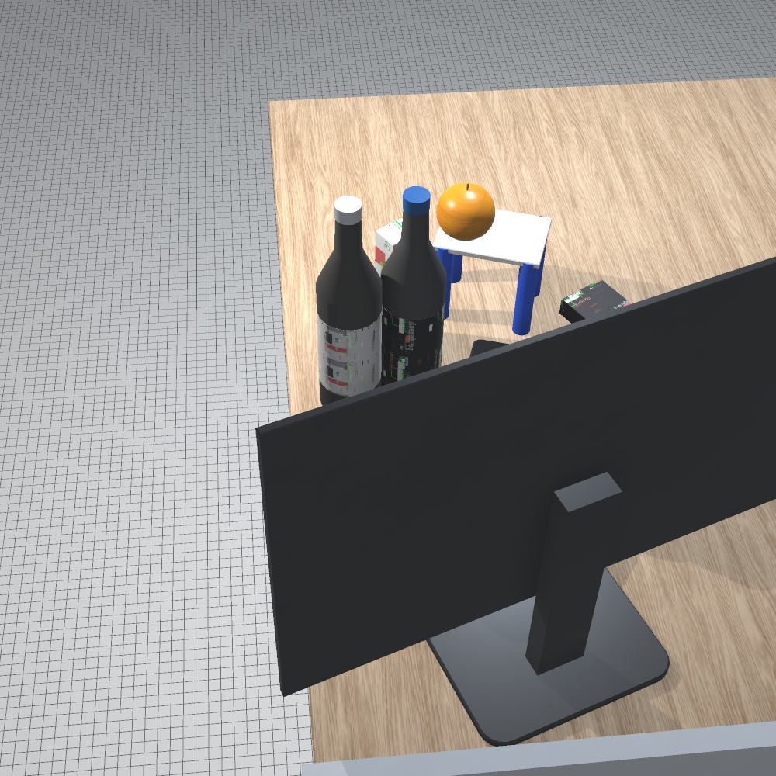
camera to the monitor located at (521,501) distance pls 108 centimetres
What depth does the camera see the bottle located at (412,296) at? 141 centimetres
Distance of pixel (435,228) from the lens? 178 centimetres
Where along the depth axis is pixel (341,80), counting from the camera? 326 centimetres
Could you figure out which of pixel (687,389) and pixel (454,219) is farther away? Pixel (454,219)
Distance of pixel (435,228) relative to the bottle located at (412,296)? 40 centimetres
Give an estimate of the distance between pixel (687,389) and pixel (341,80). 236 centimetres
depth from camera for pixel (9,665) 204 centimetres
